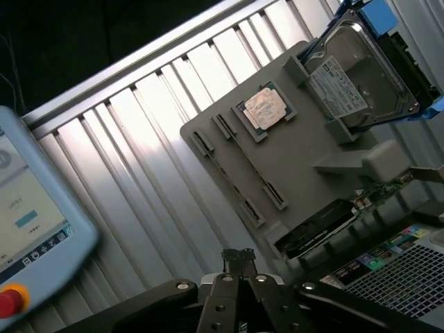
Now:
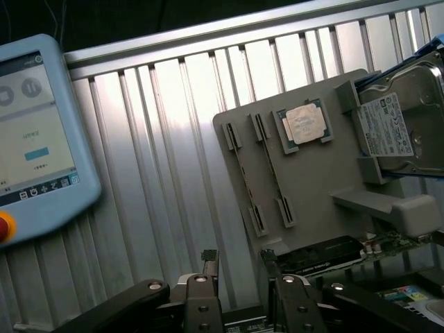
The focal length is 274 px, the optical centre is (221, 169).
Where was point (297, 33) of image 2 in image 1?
[231, 27]
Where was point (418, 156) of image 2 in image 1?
[372, 106]
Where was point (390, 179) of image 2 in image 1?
[360, 133]
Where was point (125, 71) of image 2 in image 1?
[84, 114]
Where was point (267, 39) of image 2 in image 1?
[206, 42]
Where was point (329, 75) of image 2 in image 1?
[274, 56]
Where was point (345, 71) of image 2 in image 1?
[287, 47]
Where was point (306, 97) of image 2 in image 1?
[258, 84]
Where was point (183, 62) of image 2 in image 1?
[135, 88]
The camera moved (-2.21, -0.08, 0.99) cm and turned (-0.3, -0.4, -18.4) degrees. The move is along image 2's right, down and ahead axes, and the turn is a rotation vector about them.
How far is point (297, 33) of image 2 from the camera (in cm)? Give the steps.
Match in image 1: (231, 27)
Lens distortion: small
Corrected for the turn = (231, 27) rotated by (0.3, 0.4, 18.4) degrees = (278, 36)
Disparity in x = 278 - 297 = -19 px
Pixels from centre = 278 - 221 = 57 px
Depth = (focal length * move right - pixels from centre * move ahead) / disparity = (274 * (-2.21) - 57 * 0.99) / (-19) = (-605.54 - 56.43) / (-19) = -661.97 / (-19) = 34.8 cm
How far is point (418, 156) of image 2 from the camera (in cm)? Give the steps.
Match in image 1: (372, 106)
Lens distortion: small
Corrected for the turn = (372, 106) rotated by (0.3, 0.4, 18.4) degrees = (387, 156)
Disparity in x = 387 - 418 = -31 px
Pixels from centre = 387 - 221 = 166 px
Depth = (focal length * move right - pixels from centre * move ahead) / disparity = (274 * (-2.21) - 166 * 0.99) / (-31) = (-605.54 - 164.34) / (-31) = -769.88 / (-31) = 24.8 cm
